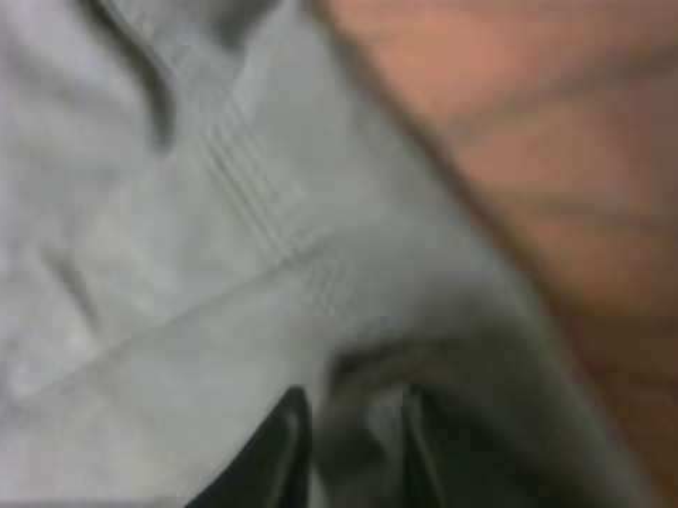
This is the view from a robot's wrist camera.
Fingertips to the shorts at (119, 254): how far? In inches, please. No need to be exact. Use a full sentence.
The shorts at (119, 254) are located 4 in from the end effector's fingertips.
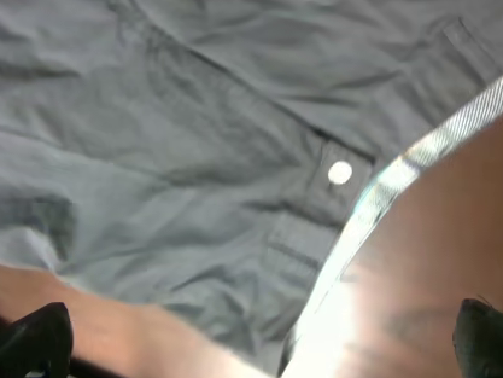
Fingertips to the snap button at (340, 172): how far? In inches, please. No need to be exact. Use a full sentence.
The snap button at (340, 172) is located 9 in from the end effector's fingertips.
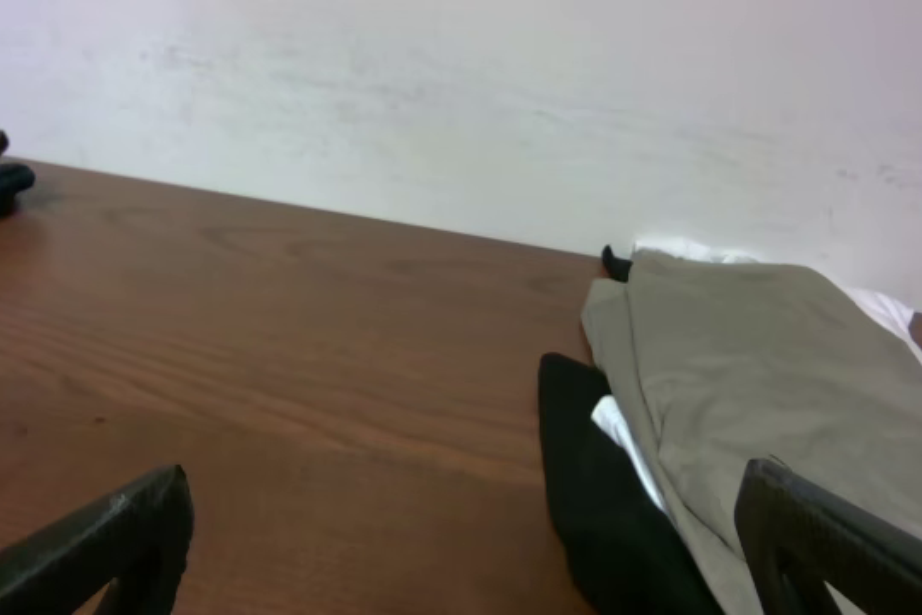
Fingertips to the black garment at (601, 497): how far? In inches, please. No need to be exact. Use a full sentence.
The black garment is located 10 in from the end effector's fingertips.
